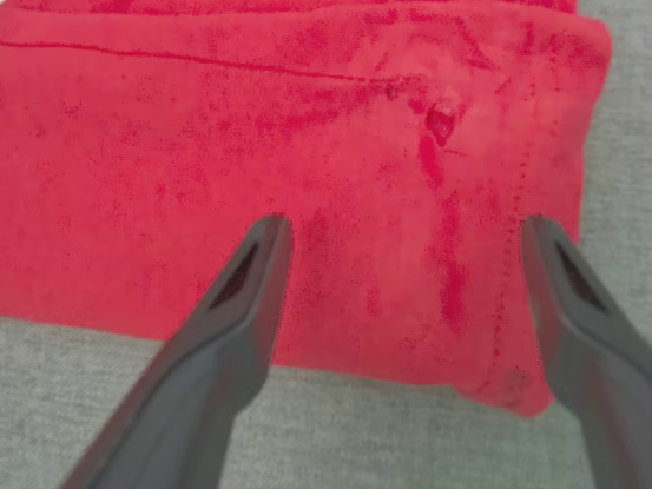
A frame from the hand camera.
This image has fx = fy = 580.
Relative to the camera, the surface at 573,80 sits at a depth of 123 mm.
Between the surface at 202,445 and the surface at 627,39, the greater distance from the camera belongs to the surface at 627,39.
Comparing how far the surface at 531,167 and the surface at 35,376 are from the camera, the farther is the surface at 35,376.
The actual distance between the surface at 627,39 and the surface at 531,167 is close to 44 mm.
